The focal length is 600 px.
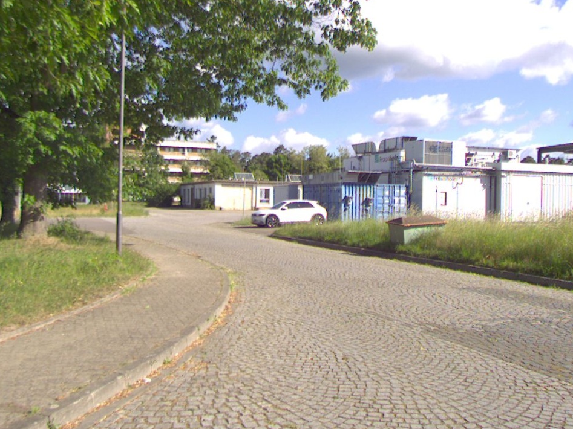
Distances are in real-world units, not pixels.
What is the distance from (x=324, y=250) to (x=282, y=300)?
10.1 metres

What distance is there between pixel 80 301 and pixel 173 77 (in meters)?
12.2

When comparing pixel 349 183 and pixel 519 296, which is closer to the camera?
pixel 519 296

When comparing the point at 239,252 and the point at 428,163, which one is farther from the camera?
the point at 428,163

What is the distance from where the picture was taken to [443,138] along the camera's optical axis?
39.9m

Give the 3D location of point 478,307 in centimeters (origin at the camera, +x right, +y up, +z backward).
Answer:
(273, -127, -866)

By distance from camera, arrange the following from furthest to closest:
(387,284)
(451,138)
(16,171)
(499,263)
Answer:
(451,138) > (16,171) > (499,263) > (387,284)

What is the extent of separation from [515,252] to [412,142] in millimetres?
26492

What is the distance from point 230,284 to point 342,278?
248 cm

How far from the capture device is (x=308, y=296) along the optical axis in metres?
9.68

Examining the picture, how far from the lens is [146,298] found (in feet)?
28.1

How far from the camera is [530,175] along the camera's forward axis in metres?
41.9

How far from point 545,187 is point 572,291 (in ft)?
111

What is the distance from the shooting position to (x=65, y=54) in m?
5.24

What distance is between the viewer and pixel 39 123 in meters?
15.7

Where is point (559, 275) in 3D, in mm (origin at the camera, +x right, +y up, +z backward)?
(5741, -1236, -12830)

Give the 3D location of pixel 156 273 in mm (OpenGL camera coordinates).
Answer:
(-2496, -1084, -11443)

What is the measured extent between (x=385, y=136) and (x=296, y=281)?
34.7m

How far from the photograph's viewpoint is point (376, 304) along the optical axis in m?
8.92

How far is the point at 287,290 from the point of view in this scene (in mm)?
10347

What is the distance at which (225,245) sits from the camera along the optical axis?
2020 cm

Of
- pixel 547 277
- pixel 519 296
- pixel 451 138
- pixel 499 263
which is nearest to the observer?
pixel 519 296

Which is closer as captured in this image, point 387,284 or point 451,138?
point 387,284
